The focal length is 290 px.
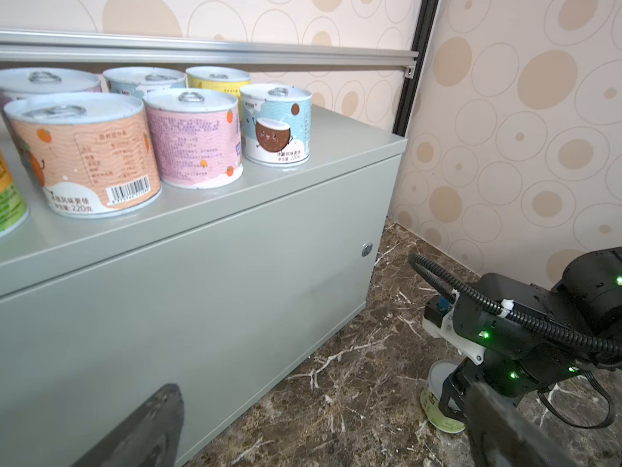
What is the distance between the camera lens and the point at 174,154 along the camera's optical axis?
241 millimetres

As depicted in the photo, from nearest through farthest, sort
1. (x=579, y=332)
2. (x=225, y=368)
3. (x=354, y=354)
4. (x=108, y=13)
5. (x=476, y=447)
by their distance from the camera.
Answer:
(x=476, y=447) → (x=579, y=332) → (x=225, y=368) → (x=108, y=13) → (x=354, y=354)

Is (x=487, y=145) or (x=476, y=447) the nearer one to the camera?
(x=476, y=447)

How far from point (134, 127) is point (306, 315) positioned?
0.33 metres

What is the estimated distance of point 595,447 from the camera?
1.432 ft

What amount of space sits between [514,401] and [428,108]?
0.72m

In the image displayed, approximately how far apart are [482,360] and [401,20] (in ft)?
2.46

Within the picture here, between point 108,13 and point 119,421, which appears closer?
point 119,421

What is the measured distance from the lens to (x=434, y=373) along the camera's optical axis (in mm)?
483

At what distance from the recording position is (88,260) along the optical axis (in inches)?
7.89

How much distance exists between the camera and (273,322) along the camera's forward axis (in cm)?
39.7

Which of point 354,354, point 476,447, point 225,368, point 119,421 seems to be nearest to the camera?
point 476,447

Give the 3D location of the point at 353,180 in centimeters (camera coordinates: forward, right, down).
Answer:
(38.0, 5.7, -6.5)

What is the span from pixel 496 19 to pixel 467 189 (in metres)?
0.37

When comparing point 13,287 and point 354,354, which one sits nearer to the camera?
point 13,287

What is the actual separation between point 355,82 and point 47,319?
72.4 cm

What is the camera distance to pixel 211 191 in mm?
256

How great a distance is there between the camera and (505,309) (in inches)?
9.88

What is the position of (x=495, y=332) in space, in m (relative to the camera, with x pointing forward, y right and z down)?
(0.265, 0.176, 0.088)

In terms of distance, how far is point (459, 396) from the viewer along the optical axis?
0.35 meters

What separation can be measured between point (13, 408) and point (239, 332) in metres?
0.19

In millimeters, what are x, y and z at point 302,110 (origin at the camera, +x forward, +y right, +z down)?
(291, -7, -115)

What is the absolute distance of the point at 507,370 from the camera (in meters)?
0.31
